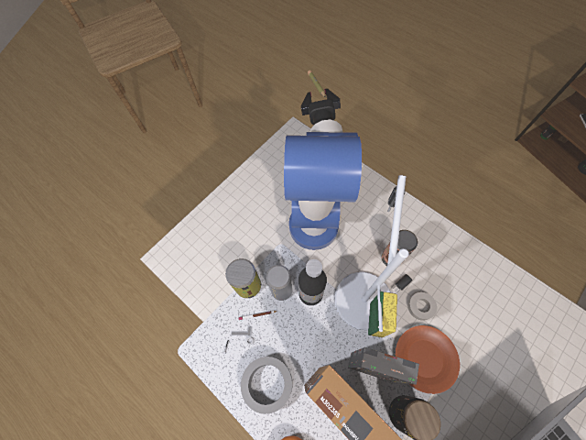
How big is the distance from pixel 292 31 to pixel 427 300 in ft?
7.40

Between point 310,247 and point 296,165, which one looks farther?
point 310,247

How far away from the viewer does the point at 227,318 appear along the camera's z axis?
814 mm

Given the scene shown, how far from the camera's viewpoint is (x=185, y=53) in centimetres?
235.5

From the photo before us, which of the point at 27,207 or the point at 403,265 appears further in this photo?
the point at 27,207

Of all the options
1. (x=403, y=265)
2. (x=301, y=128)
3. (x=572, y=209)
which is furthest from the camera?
(x=572, y=209)

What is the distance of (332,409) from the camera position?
46.5 cm

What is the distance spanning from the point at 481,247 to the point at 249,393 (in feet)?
2.19

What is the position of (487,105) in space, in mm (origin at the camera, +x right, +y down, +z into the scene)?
(1210, -709, 2103)

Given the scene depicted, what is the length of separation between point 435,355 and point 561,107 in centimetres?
176.6

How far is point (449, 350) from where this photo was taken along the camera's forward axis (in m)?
0.76

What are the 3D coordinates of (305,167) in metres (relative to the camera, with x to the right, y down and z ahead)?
(0.017, -0.073, 0.470)

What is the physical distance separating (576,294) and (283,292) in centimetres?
164.3

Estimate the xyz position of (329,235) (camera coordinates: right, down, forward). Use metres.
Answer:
(0.092, 0.038, 0.859)

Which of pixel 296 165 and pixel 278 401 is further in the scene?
pixel 278 401

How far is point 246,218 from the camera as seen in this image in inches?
36.30

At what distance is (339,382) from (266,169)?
648mm

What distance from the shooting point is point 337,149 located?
18.60 inches

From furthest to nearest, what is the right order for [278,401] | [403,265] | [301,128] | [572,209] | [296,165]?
[572,209], [301,128], [403,265], [278,401], [296,165]

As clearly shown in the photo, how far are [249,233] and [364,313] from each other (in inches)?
14.03

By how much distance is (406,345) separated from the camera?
2.527 feet

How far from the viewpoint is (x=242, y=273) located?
0.73m

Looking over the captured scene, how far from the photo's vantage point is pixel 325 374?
0.48 meters
